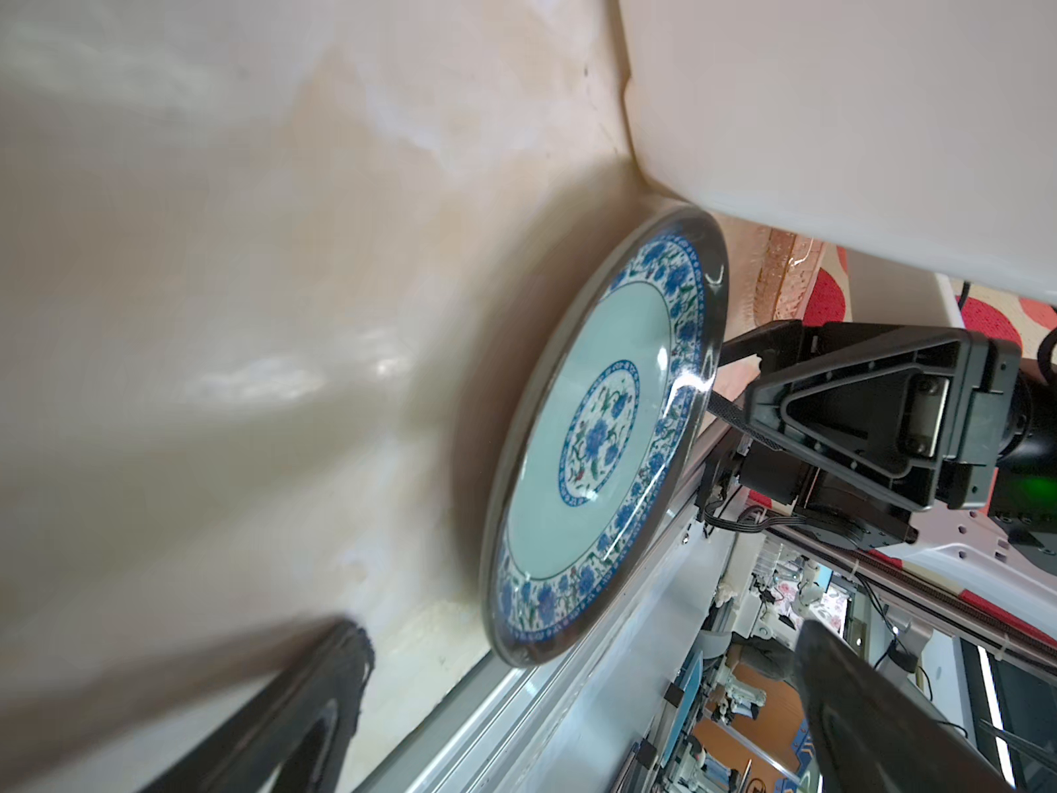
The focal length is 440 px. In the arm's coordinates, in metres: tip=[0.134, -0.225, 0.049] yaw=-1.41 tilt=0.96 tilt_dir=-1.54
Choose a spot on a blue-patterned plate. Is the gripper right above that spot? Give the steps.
Blue-patterned plate: at (603, 427)
Where the gripper would land: (476, 572)
Gap right in the picture ≈ 0.068 m
Gap up in the picture ≈ -0.005 m (as if seen from straight overhead; perspective puts the point's pixel above the landing spot)
Picture right, in the arm's axes = (cos(yaw), sin(yaw)) = (cos(-1.41), sin(-1.41)) = (0.160, -0.987)
Picture up, in the arm's axes = (-sin(yaw), cos(yaw)) = (0.987, 0.160)
Move = gap right × picture right + gap up × picture up = 0.068 × (0.160, -0.987) + (-0.005) × (0.987, 0.160) = (0.006, -0.068) m
Target = tip + move = (0.134, -0.225) + (0.006, -0.068) = (0.140, -0.293) m
Length of the move = √(0.006² + (-0.068)²) = 0.068 m
Lined up (within 0.02 m)? 0.068 ≥ 0.02, so no
